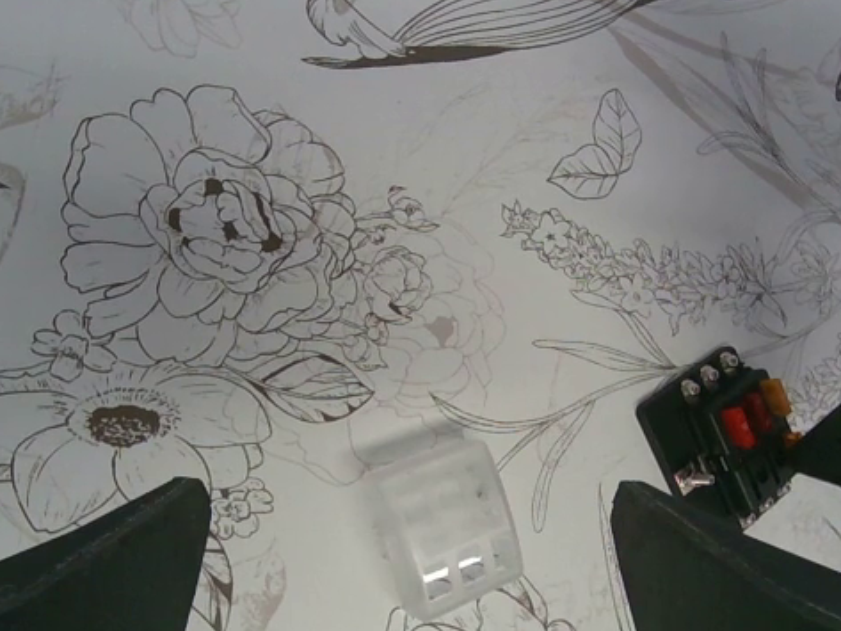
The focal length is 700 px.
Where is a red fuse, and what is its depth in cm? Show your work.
Position in the image: (733, 420)
Endpoints: (729, 407), (746, 448)
Size in the image = √((746 − 729)² + (448 − 407)²) = 44 px
True size ≈ 2.0 cm
Distance = focal length × true size ÷ size in the image = 700 × 2.0 ÷ 44 = 31.8 cm
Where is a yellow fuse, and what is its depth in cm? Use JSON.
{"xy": [774, 390], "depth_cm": 32.9}
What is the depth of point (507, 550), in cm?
28.6
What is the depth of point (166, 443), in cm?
24.5
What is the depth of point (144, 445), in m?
0.242
